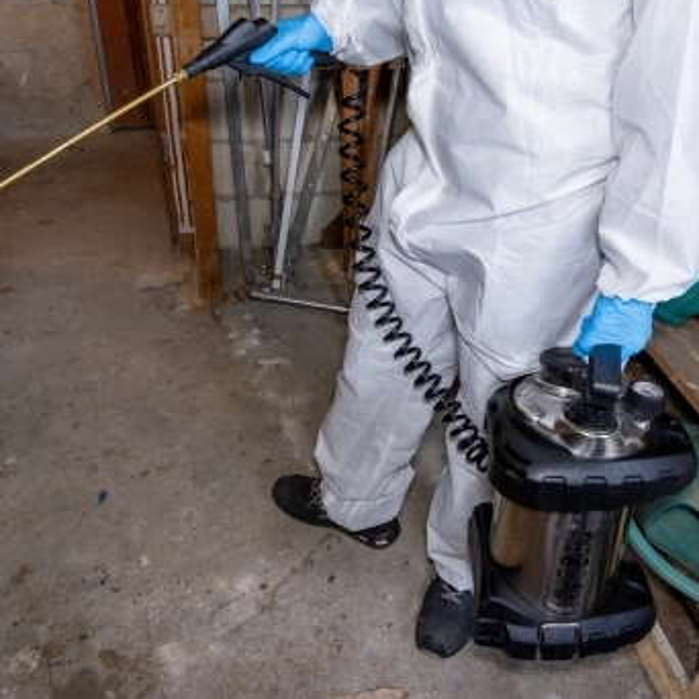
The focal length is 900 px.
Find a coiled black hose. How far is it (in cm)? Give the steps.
Position in the image: (383, 293)
Edge pixels: (342, 64), (477, 469)
Apparent span = √((477 − 342)² + (469 − 64)²) = 427 px
Real span ≈ 69.6 cm
Depth = focal length × real span / apparent span = 900 × 69.6 / 427 = 146.7 cm
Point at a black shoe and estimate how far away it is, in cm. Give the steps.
Position in the image: (315, 516)
Edge pixels: (272, 485), (391, 542)
Apparent span = √((391 − 272)² + (542 − 485)²) = 132 px
Real span ≈ 26.2 cm
Depth = focal length × real span / apparent span = 900 × 26.2 / 132 = 178.6 cm
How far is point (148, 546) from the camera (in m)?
1.72
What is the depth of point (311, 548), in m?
1.72
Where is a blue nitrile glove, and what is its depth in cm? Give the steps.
Position in the image: (293, 45)
Edge pixels: (254, 64), (323, 27)
Apparent span = √((323 − 254)² + (64 − 27)²) = 78 px
Real span ≈ 12.7 cm
Depth = focal length × real span / apparent span = 900 × 12.7 / 78 = 146.5 cm
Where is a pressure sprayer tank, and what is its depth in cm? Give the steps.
Position in the image: (569, 505)
Edge pixels: (540, 657), (601, 346)
Apparent span = √((601 − 540)² + (657 − 346)²) = 317 px
Real span ≈ 42.4 cm
Depth = focal length × real span / apparent span = 900 × 42.4 / 317 = 120.4 cm
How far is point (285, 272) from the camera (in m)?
2.51
